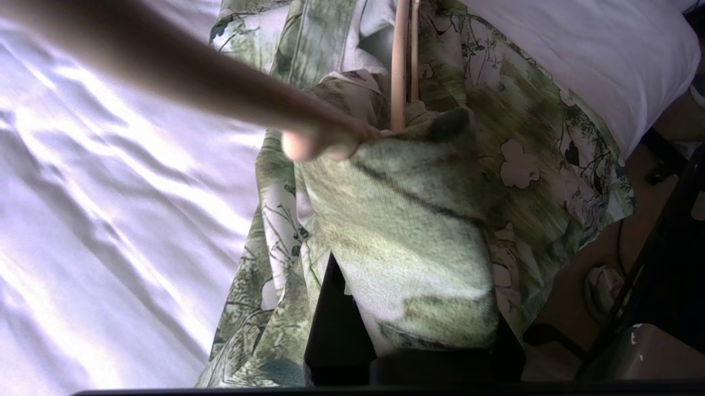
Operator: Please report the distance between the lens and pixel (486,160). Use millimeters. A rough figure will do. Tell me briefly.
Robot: From the lens, pixel (486,160) is about 306 mm away.
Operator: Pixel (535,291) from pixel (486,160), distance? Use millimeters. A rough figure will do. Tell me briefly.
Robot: Taking depth into account, pixel (535,291) and pixel (486,160) are 120 mm apart.
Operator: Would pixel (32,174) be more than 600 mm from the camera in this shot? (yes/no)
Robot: no
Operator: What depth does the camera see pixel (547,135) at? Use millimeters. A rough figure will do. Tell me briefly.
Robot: In camera coordinates, pixel (547,135) has a depth of 325 mm.
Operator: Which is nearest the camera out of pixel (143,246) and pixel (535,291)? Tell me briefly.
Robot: Measured from the camera, the closer of pixel (143,246) and pixel (535,291) is pixel (143,246).
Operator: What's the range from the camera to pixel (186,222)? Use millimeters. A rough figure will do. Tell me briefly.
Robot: In camera coordinates, pixel (186,222) has a depth of 261 mm.
